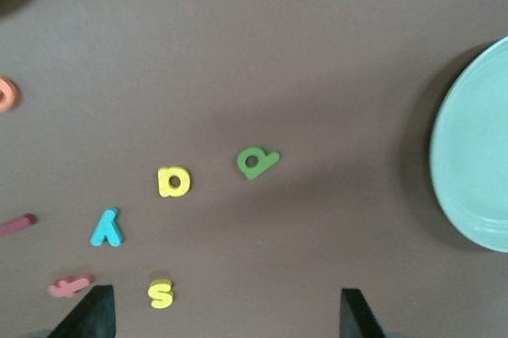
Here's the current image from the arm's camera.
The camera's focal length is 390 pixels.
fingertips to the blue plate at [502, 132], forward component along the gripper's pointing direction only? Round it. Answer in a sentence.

Counting only the direction the gripper points, the blue plate at [502, 132] is ahead of the jaw tips by 7 inches.

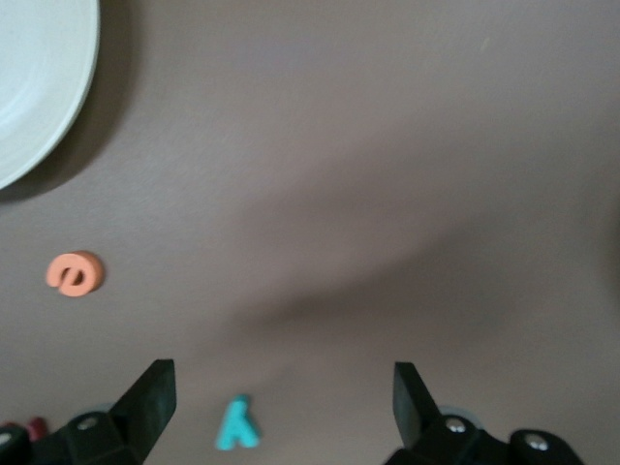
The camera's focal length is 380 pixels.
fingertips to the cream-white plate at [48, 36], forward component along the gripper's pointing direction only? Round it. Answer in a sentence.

Counting only the direction the gripper points, the cream-white plate at [48, 36] is ahead of the jaw tips by 2 inches.

